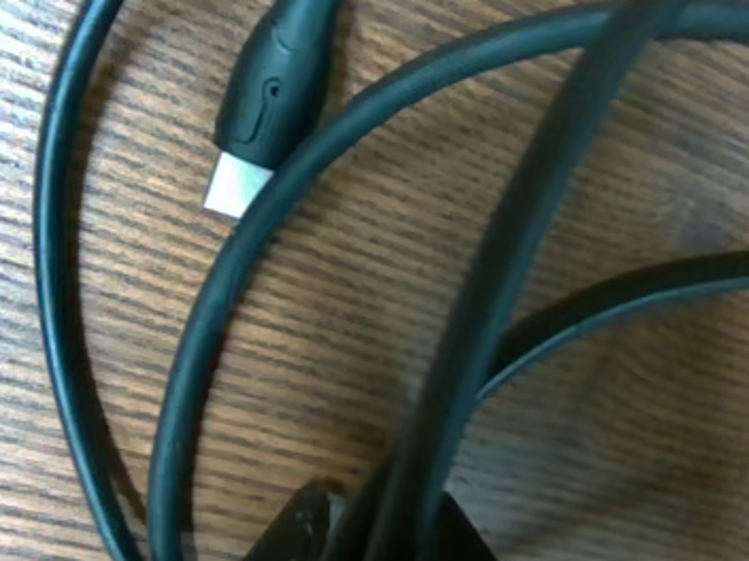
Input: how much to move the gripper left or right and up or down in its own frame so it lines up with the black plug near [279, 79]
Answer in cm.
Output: left by 1.0 cm and up by 5.9 cm
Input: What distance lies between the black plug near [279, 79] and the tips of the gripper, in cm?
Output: 6.0 cm
